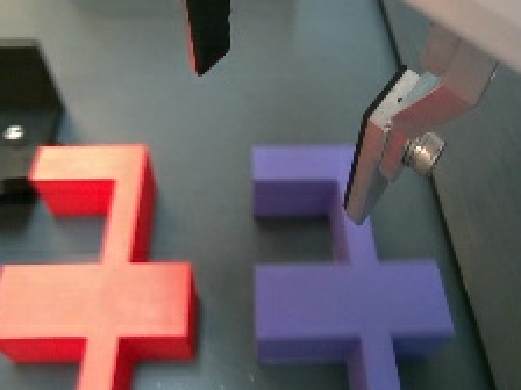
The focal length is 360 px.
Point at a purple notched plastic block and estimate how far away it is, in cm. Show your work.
Location: (359, 312)
Edge pixels: (256, 320), (449, 317)
Span in pixels = √((449 - 256)² + (320 - 317)²) = 193 px
Real span ≈ 9.9 cm
Distance from the camera = focal length · real span / span in pixels = 360 · 9.9 / 193 = 18.5 cm
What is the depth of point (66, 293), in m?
0.185
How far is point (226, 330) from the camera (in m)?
0.210
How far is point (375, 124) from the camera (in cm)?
11.4
